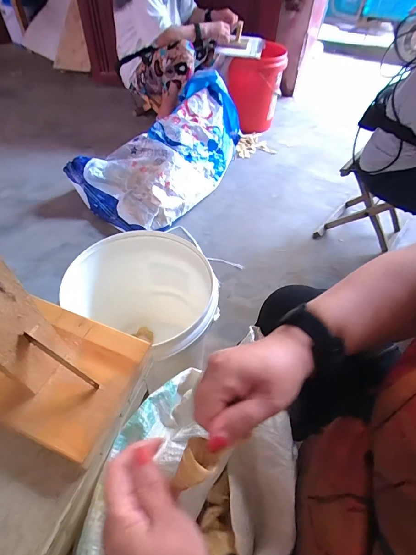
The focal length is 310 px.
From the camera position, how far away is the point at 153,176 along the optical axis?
116.7 cm

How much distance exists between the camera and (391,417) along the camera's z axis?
22.5 centimetres

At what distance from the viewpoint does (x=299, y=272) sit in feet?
3.615

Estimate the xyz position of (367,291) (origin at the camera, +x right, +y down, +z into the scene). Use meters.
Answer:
(0.156, 0.013, 0.308)

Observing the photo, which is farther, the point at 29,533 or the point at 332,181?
the point at 332,181

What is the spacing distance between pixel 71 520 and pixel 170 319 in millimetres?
590

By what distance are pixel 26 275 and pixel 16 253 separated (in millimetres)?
113

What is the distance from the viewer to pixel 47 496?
30.6 cm

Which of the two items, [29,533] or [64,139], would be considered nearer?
[29,533]

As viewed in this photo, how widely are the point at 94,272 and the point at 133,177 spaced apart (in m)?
0.644

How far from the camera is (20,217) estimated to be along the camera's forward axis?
4.012 feet

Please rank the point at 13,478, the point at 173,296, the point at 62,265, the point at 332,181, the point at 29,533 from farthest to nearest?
1. the point at 332,181
2. the point at 62,265
3. the point at 173,296
4. the point at 13,478
5. the point at 29,533

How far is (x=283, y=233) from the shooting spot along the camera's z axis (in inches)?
49.42

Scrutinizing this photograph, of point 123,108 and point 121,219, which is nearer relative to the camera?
point 121,219

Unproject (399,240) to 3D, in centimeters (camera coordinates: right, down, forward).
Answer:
(74.6, -14.6, 122.7)

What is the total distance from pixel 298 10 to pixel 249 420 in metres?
2.426

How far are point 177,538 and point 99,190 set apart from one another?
1188 millimetres

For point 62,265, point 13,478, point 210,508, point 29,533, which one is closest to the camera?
point 29,533

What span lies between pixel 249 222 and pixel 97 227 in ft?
1.961

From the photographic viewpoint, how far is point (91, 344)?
379mm

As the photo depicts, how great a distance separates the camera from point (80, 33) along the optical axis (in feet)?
6.561

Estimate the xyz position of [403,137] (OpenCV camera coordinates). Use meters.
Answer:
(0.512, -0.367, 0.824)

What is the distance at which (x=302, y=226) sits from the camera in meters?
1.280
